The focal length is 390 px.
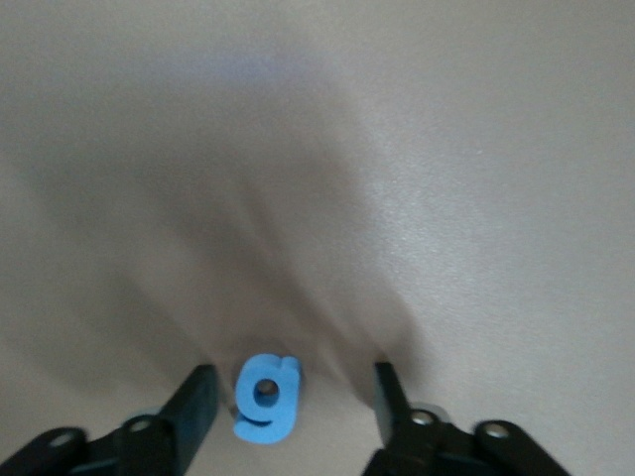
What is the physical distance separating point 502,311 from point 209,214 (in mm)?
116

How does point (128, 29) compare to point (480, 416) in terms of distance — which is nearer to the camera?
point (128, 29)

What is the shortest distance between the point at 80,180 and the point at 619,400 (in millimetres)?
222

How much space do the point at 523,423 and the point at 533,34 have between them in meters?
0.15

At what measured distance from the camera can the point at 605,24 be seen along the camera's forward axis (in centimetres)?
13.2

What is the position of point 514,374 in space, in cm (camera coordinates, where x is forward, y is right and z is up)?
(14.9, 7.6, -5.3)

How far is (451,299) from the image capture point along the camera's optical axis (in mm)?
145

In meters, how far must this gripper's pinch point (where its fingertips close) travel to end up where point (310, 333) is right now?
0.03

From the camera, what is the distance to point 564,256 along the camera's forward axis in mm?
143

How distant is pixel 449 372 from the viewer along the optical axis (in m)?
0.15

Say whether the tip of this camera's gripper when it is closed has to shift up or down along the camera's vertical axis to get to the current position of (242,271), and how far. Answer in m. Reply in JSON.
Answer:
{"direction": "up", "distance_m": 0.048}

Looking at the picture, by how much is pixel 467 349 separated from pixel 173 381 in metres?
0.12

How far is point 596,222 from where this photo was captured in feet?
0.46

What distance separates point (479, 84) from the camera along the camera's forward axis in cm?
13.4

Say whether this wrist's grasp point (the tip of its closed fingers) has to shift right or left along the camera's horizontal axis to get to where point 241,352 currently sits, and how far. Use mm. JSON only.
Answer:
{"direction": "left", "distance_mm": 19}

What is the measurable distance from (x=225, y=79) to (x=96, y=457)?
0.12m

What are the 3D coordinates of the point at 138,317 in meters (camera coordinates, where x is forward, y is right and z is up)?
(0.144, -0.068, -0.030)

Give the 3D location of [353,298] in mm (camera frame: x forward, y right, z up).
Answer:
(144, 13, -22)

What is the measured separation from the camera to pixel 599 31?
0.13 m

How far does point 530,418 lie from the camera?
0.499 feet

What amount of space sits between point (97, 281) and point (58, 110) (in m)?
0.06

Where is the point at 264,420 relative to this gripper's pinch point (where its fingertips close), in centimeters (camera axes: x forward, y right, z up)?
(-2.1, -1.0, -0.8)

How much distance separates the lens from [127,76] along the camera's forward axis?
0.13 metres
